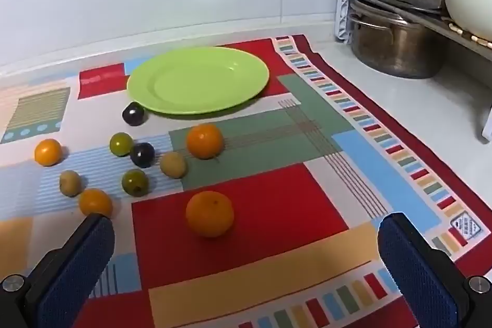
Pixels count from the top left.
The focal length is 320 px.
| the orange at <210, 215> physical width (cm) | 4 |
